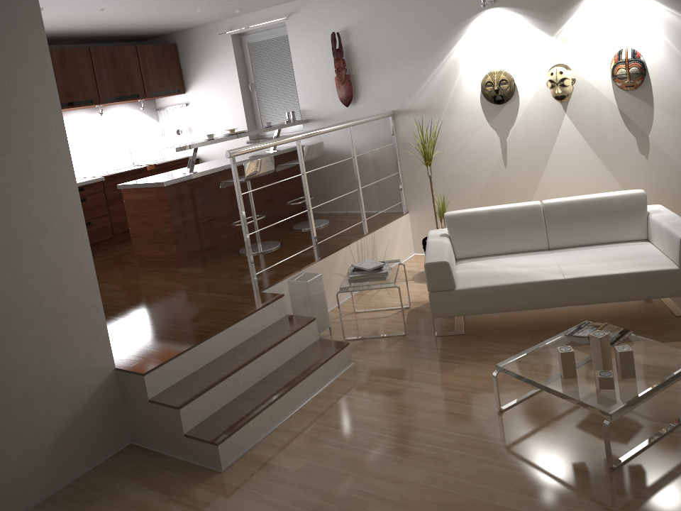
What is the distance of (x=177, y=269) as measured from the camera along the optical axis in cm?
562

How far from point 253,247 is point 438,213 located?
5.68 ft

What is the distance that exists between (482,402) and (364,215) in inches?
99.4

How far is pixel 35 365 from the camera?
330cm

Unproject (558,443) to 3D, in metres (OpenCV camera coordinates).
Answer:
(1.03, 0.88, 3.10)

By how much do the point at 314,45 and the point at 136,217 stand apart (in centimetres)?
253

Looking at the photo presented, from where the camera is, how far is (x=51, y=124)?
325cm

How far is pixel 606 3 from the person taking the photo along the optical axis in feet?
15.4

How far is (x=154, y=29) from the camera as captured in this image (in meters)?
6.87

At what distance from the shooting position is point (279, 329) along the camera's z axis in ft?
13.9

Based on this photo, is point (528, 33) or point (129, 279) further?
point (129, 279)

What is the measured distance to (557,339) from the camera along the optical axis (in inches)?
140

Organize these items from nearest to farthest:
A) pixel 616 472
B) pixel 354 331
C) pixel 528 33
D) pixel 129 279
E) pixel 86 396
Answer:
pixel 616 472
pixel 86 396
pixel 354 331
pixel 528 33
pixel 129 279

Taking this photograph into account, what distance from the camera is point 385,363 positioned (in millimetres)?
4219

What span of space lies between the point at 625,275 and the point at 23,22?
3.80 meters

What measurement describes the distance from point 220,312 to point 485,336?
1.80 meters

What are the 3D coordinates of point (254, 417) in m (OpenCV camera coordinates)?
(-0.46, 0.86, 3.54)

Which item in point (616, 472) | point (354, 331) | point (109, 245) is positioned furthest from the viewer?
point (109, 245)

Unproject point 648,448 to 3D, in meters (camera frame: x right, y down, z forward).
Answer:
(1.39, 0.86, 2.96)

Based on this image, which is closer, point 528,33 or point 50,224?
point 50,224

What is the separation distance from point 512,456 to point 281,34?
5.22m

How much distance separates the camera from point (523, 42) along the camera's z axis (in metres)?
5.16

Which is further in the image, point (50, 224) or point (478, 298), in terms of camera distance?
point (478, 298)
